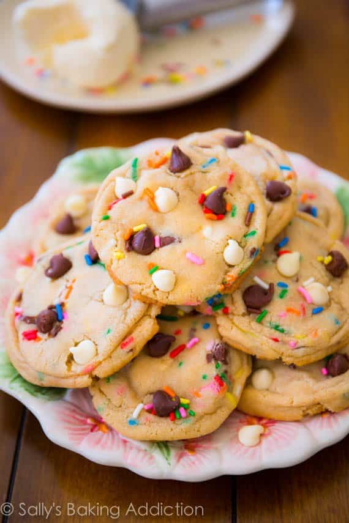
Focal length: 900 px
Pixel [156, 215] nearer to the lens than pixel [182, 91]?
Yep
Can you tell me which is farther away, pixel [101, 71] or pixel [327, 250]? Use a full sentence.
Out of pixel [101, 71] and pixel [327, 250], the one further from the camera is pixel [101, 71].
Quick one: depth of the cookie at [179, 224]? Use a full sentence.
The picture puts the cookie at [179, 224] at a depth of 37.6 centimeters.
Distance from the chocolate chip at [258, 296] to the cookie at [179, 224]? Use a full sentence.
Taking depth into account, the cookie at [179, 224] and the chocolate chip at [258, 296] are 4.5 centimeters apart.
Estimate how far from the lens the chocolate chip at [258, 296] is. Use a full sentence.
Along the camera's viewing axis, the chocolate chip at [258, 296] is 37.6 centimeters out.
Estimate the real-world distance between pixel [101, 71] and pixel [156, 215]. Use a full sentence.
Pixel [156, 215] lies at a distance from pixel [101, 71] of about 17.9 centimeters.
